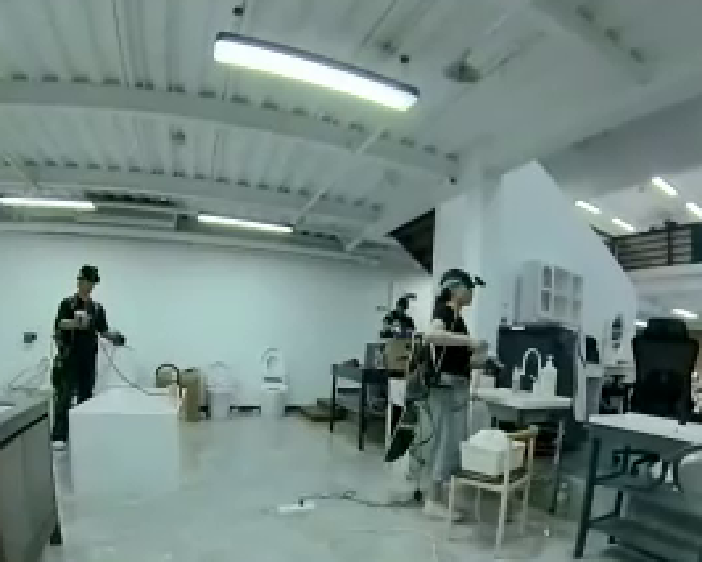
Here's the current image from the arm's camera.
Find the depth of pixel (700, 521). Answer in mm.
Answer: 1252 mm
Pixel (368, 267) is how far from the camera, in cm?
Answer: 624.5 cm
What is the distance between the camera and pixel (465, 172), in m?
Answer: 3.590 m
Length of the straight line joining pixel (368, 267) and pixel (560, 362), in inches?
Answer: 154.1 in
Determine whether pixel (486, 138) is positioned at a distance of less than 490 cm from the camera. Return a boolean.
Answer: true
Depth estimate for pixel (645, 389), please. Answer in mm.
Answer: 2438 mm
